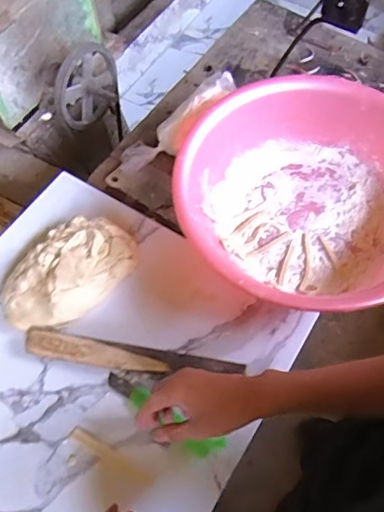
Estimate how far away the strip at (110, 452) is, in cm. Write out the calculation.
Edges: (73, 429), (150, 483)
True span ≈ 12.0 cm
Span in the image = sqrt((150 - 73)^2 + (483 - 429)^2) = 94 px
Focal length ≈ 470 px
Distance = focal length * true span / span in the image = 470 * 12.0 / 94 = 60.0 cm
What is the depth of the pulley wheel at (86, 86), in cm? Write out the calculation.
Edges: (85, 42), (85, 130)
True span ≈ 20.7 cm
Span in the image = 130 - 42 = 88 px
Distance = focal length * true span / span in the image = 470 * 20.7 / 88 = 110.6 cm
